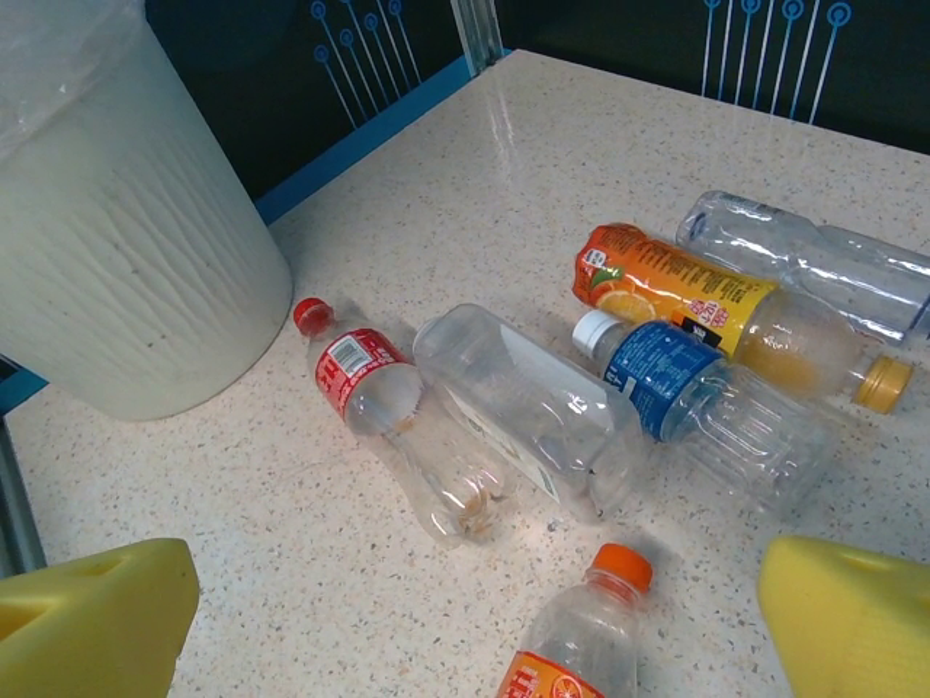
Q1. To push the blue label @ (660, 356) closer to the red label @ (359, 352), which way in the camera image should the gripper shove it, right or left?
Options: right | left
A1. left

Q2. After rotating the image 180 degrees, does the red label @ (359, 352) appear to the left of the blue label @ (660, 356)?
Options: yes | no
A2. no

